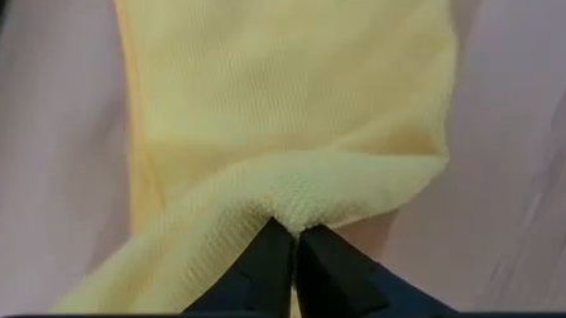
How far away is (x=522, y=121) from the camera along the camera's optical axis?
18.0 centimetres

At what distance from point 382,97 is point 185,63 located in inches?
3.51

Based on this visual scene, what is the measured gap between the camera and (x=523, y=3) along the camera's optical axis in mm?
180

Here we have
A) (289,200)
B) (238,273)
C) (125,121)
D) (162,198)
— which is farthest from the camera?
(125,121)

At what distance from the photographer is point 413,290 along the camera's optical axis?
67 mm

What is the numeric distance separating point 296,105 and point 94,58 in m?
0.111

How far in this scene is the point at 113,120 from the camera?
0.204m

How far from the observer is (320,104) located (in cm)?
17.9

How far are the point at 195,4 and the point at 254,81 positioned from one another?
0.047 m

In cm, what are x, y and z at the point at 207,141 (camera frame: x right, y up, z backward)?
(-3.4, 0.7, -17.9)

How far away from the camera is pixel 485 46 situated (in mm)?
182

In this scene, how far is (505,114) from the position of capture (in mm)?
181

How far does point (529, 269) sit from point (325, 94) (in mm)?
114

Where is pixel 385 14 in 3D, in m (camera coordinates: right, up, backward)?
(0.044, 0.063, -0.181)

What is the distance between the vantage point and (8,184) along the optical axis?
0.696ft

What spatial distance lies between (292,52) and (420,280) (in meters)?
0.115

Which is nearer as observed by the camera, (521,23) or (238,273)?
(238,273)

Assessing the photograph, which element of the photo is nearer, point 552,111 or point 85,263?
point 552,111

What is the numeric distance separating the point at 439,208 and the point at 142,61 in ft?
0.491

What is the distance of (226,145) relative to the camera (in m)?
0.179

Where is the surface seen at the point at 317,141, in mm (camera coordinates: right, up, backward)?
(14, 7, -177)

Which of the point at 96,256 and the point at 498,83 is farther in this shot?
the point at 96,256

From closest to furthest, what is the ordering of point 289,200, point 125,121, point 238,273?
point 238,273, point 289,200, point 125,121
